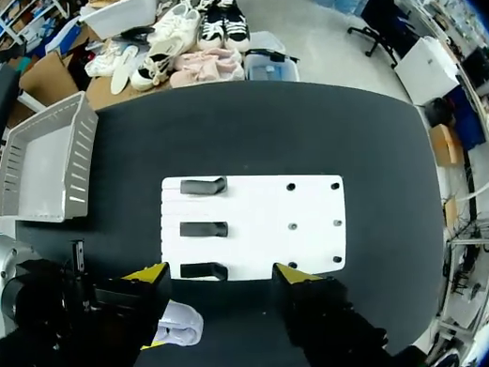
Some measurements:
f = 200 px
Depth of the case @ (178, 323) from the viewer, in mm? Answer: approx. 122 mm
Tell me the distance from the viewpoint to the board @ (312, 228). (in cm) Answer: approx. 28.4 cm
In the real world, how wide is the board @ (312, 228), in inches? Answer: approx. 6.3 in
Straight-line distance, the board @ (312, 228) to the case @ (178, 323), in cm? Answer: approx. 24.1 cm
